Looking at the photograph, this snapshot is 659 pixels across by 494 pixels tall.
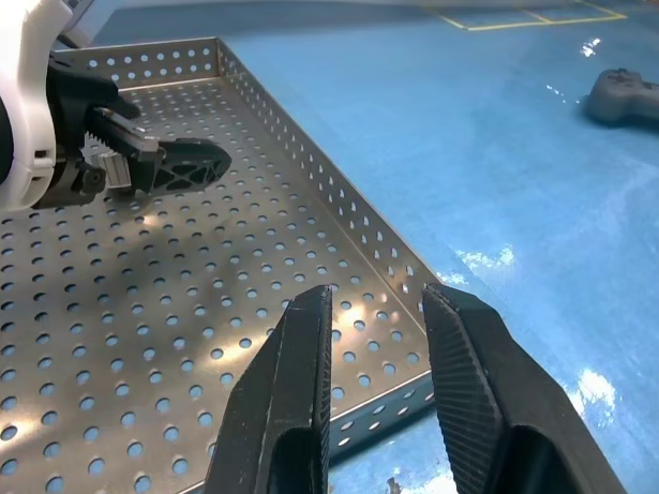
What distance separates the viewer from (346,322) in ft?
0.766

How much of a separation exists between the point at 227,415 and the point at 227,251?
209mm

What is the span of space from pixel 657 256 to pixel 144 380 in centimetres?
35.9

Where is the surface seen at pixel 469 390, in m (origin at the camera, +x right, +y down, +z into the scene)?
(0.023, 0.024, 0.070)

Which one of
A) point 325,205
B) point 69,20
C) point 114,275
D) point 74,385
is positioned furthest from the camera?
point 325,205

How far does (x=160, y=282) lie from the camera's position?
0.800ft

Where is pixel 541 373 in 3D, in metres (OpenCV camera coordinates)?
(0.034, 0.020, 0.067)

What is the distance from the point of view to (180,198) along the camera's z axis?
29.9cm

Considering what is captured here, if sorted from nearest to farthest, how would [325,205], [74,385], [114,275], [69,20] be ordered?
[69,20]
[74,385]
[114,275]
[325,205]

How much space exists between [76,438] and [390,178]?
28.3cm

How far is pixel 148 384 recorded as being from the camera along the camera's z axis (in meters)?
0.196

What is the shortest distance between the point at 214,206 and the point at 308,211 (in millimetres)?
65

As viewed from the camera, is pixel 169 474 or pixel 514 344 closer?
pixel 514 344

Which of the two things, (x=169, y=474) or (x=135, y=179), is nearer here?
(x=169, y=474)

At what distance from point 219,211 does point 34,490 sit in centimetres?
18.0

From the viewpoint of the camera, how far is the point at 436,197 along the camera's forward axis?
34.9 cm

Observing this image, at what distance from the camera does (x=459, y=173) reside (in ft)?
1.249

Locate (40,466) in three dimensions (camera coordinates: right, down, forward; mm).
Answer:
(-116, 88, 166)

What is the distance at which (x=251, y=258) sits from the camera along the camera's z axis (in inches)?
10.29

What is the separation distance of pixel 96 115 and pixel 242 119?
194mm

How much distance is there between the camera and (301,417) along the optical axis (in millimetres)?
61

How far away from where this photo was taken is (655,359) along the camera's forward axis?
0.791ft

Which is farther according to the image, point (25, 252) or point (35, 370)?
point (25, 252)
